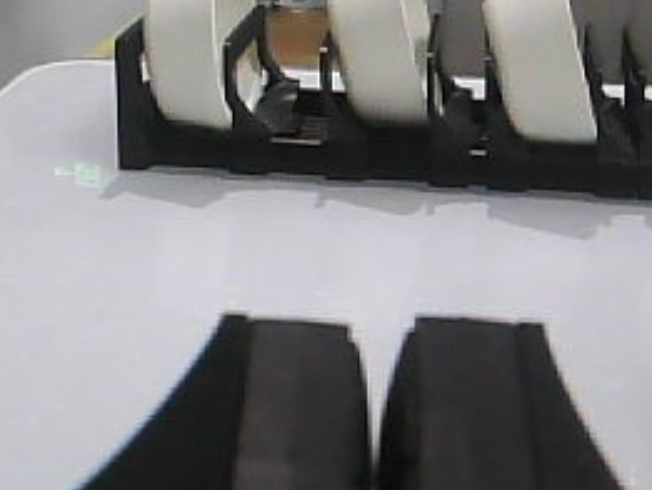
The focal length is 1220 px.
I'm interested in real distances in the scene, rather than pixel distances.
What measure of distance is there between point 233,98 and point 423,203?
0.129m

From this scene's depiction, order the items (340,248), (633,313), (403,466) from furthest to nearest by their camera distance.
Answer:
(340,248)
(633,313)
(403,466)

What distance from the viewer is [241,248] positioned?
25.08 inches

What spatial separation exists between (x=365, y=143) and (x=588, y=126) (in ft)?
0.422

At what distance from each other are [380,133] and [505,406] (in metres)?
0.628

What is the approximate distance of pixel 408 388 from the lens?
0.346ft

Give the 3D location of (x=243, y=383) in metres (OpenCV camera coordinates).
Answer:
(-0.007, 0.011, 0.104)

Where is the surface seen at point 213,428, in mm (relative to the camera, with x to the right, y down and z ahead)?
(-9, 14, 98)

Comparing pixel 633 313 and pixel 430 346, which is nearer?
pixel 430 346

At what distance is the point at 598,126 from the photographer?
0.723 meters

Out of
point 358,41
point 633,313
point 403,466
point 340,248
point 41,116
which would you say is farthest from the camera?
point 41,116

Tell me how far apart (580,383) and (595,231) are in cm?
16.2

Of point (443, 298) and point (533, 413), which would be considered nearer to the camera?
point (533, 413)

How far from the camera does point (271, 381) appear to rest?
0.105 meters

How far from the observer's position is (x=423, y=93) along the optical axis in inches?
27.71

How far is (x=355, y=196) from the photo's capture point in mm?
703

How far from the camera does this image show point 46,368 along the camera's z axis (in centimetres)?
52.9

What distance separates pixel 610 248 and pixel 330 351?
0.556 meters

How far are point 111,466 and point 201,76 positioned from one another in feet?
2.057

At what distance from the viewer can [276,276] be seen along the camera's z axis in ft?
2.005

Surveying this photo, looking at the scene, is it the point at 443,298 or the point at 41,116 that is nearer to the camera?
the point at 443,298

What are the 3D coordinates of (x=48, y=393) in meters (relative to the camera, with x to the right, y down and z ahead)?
(-0.112, 0.060, 0.513)

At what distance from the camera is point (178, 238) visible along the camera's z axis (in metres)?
0.649
